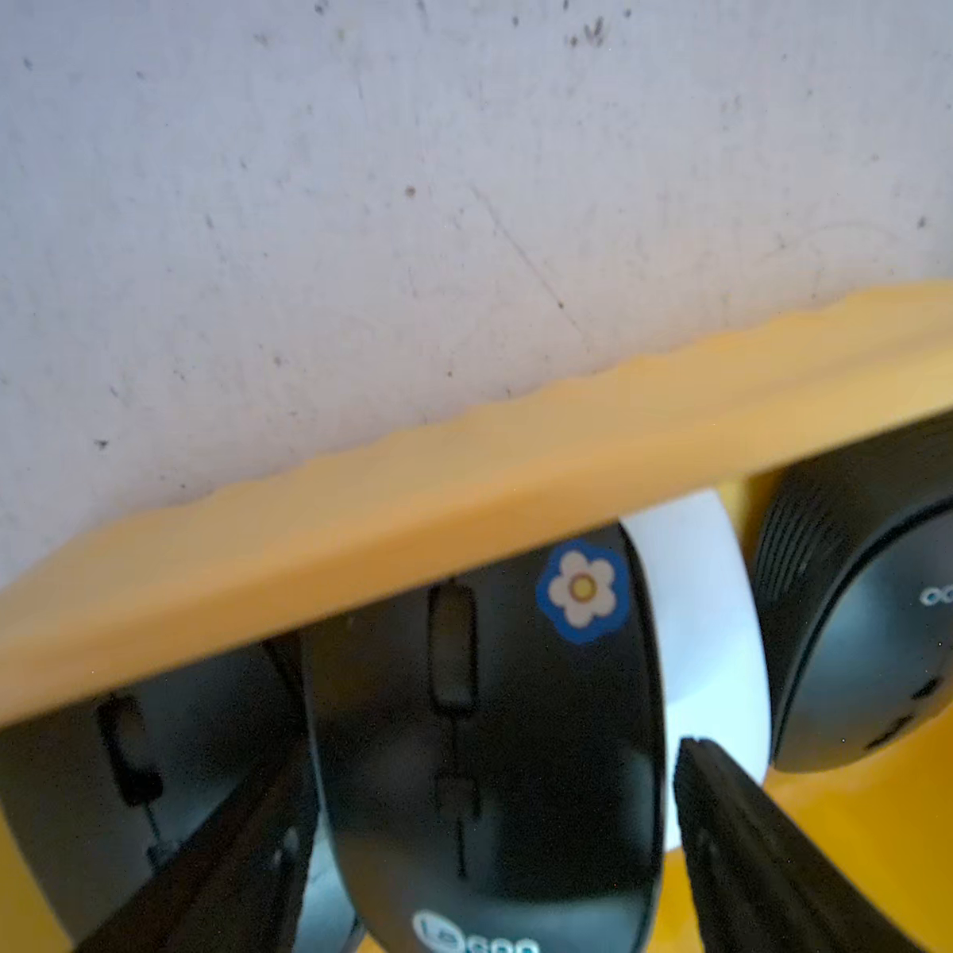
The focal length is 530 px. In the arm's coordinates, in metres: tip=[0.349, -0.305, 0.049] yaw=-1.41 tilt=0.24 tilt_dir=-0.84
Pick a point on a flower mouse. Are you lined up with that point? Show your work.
Flower mouse: at (484, 808)
Spot straight below the gripper: (493, 770)
Gap right in the image ≈ -0.004 m
Gap up in the image ≈ 0.007 m, ignoring height (the point only appears below the landing spot because of the viewpoint)
Image right, in the arm's axes = (cos(yaw), sin(yaw)) = (cos(-1.41), sin(-1.41)) = (0.160, -0.987)
Image up, in the arm's axes = (-sin(yaw), cos(yaw)) = (0.987, 0.160)
Move = gap right · image right + gap up · image up = -0.004 · (0.160, -0.987) + 0.007 · (0.987, 0.160) = (0.006, 0.005) m
Target = tip + move = (0.349, -0.305) + (0.006, 0.005) = (0.355, -0.300) m
Length of the move = √(0.006² + 0.005²) = 0.008 m
Lined up (within 0.02 m)? 0.008 < 0.02, so yes
